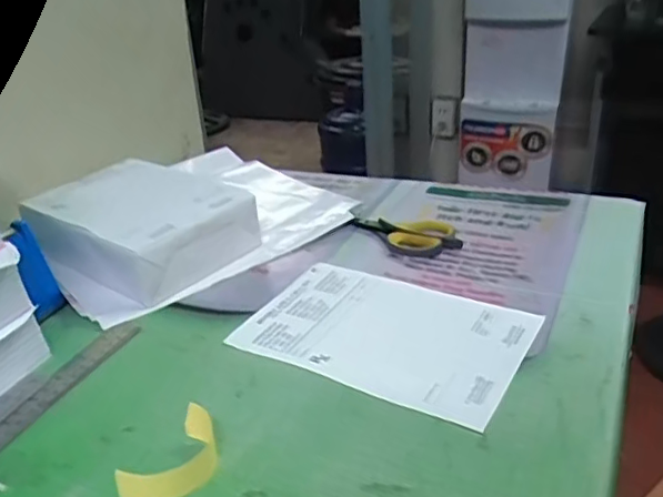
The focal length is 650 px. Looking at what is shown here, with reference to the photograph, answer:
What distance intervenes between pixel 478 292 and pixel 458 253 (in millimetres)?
62

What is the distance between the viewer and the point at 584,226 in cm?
60.9

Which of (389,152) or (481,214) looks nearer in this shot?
(481,214)

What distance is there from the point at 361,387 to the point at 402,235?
0.199m

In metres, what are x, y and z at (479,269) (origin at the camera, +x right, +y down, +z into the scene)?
(0.130, 0.018, 0.571)

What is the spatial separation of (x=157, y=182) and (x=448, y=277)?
12.12 inches

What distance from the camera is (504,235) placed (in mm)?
620

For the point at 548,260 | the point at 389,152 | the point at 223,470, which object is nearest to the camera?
the point at 223,470

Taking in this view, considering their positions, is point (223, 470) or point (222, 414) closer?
point (223, 470)

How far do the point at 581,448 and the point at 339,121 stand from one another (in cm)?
168.4

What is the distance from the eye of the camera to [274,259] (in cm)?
61.7

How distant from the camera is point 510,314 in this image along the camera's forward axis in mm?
503

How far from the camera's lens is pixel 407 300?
1.766 feet

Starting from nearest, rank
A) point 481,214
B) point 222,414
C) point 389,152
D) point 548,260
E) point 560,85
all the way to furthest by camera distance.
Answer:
1. point 222,414
2. point 548,260
3. point 481,214
4. point 560,85
5. point 389,152

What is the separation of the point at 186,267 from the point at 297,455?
0.224 m

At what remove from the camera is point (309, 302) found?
0.544 m

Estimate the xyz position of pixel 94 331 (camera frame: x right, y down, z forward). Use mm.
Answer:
(-194, 68, 531)

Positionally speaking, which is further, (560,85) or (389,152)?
(389,152)

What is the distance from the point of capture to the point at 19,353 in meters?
0.481

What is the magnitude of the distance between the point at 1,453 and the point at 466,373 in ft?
1.035

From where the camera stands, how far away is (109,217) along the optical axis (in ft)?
1.905

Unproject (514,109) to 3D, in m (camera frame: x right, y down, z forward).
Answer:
(0.460, -0.350, 1.625)

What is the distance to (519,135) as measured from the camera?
1708 mm
